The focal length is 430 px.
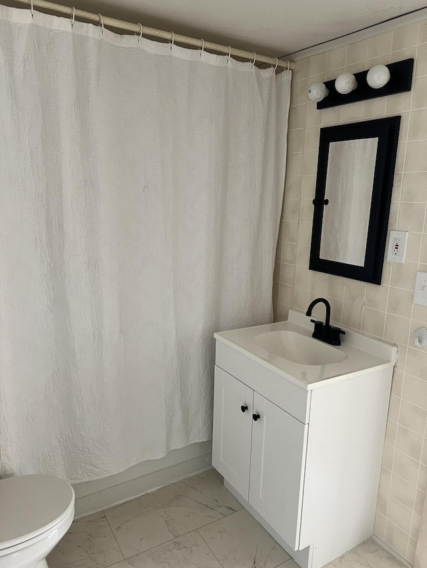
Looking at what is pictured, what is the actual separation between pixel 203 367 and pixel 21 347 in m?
0.90

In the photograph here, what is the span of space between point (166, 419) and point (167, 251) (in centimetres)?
85

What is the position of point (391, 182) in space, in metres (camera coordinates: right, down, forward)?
(0.74, -0.42, 1.76)

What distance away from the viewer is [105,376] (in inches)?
75.7

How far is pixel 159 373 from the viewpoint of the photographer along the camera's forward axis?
6.82 ft

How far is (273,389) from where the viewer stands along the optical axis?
68.7 inches

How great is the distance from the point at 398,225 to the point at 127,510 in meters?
1.83

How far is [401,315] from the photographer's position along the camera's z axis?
5.79 ft

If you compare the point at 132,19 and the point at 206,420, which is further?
the point at 206,420

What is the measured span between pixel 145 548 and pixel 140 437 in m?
0.47

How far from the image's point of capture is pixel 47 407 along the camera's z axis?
182 cm

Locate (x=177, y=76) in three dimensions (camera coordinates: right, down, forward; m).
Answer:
(-0.16, -0.92, 1.89)

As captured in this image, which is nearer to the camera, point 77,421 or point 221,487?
point 77,421

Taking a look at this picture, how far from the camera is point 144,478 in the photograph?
2.21m

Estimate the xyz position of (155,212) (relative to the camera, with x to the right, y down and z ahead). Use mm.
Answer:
(-265, -324, 1931)

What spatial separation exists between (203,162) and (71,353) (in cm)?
106

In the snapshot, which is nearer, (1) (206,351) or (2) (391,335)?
(2) (391,335)

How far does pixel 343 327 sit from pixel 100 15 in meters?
1.69

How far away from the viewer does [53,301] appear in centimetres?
176

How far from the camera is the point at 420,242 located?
5.48ft

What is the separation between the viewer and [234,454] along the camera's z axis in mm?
2059
